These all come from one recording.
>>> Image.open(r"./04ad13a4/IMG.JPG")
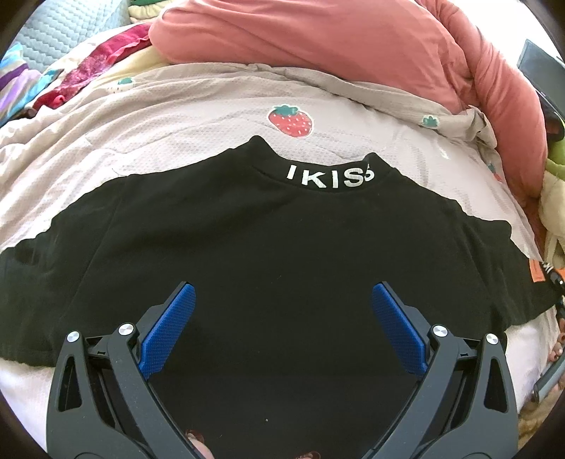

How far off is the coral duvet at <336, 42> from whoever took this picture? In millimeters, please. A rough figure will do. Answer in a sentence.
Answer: I'd say 250 millimetres.
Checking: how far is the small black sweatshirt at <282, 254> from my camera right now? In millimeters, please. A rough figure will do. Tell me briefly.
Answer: Estimated at 150 millimetres.
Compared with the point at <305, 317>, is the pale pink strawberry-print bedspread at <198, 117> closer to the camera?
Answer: no
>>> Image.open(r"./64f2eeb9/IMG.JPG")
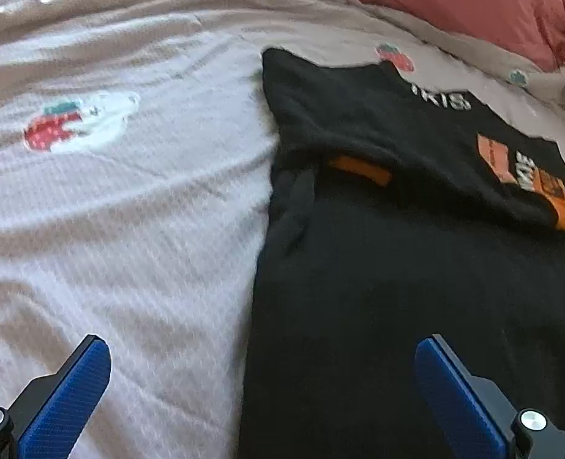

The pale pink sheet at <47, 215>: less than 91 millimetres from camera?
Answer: no
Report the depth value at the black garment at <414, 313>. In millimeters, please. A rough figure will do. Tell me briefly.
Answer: 197 millimetres.
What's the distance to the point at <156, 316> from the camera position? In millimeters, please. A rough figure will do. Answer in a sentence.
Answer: The camera is 168 millimetres from the point at <156, 316>.
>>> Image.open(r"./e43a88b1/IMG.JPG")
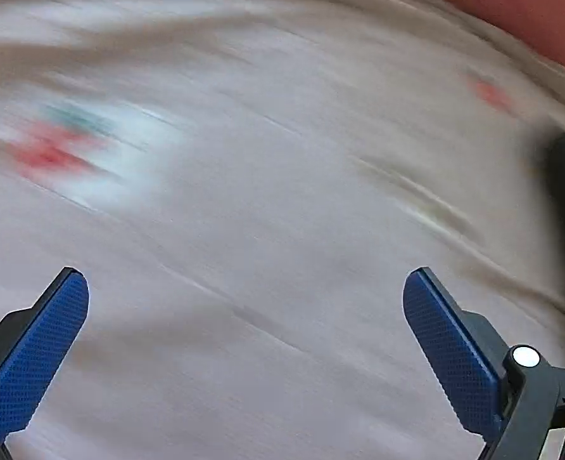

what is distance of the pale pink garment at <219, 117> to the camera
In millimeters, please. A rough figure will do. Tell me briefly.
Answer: Roughly 244 millimetres from the viewpoint.
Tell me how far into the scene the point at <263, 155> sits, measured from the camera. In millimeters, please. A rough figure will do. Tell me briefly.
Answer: 234 millimetres or so.
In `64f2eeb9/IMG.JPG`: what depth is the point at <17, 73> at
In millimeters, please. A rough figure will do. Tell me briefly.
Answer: About 260 millimetres from the camera.
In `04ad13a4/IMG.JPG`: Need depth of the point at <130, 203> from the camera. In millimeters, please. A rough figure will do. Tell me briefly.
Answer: Somewhere near 145 millimetres.
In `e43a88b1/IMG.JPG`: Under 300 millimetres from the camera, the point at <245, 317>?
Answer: yes
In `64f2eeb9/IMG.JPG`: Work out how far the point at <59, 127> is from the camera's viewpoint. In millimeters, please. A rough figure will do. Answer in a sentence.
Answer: I'd estimate 253 millimetres.
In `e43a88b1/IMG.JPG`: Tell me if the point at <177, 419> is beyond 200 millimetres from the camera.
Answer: no
